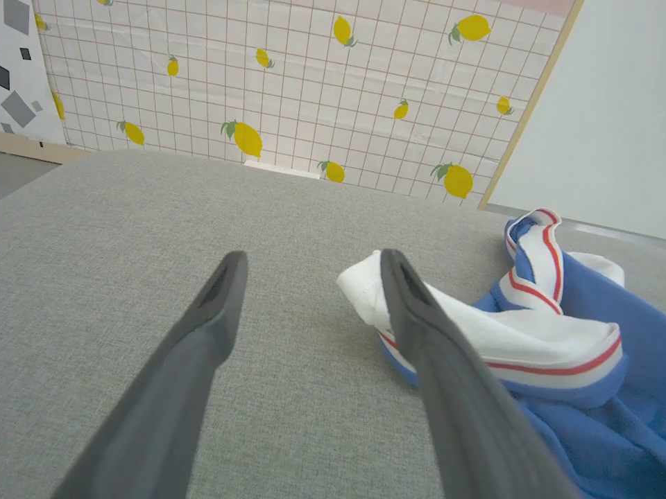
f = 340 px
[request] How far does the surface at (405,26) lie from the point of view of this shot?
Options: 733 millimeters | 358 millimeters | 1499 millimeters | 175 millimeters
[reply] 733 millimeters
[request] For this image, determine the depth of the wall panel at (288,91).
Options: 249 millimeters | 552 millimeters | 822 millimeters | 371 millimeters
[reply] 822 millimeters
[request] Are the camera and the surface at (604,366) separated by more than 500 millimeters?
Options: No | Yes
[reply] No
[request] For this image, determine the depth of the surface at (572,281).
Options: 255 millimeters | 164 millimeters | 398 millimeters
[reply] 255 millimeters
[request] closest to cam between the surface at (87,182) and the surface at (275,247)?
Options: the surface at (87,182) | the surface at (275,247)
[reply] the surface at (275,247)
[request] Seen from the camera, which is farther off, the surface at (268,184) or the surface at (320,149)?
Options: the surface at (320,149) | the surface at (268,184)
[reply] the surface at (320,149)
